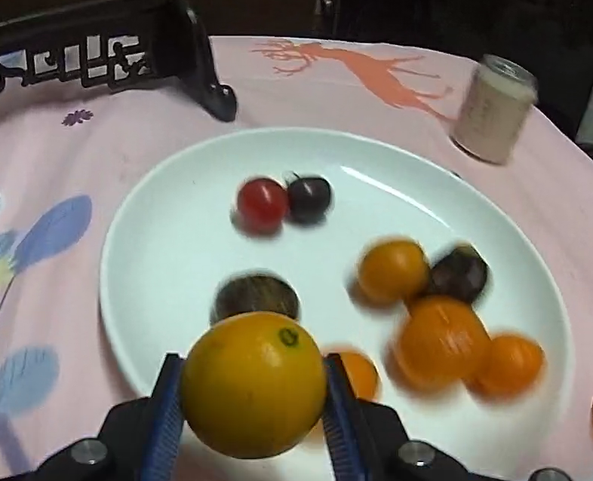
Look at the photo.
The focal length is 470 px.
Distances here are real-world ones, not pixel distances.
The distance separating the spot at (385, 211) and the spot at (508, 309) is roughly 10.5 centimetres.
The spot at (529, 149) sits 45.3 centimetres from the camera.
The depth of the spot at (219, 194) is 28.1 centimetres.
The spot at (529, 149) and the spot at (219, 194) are 35.4 centimetres apart.
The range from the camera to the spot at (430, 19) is 104.1 centimetres.
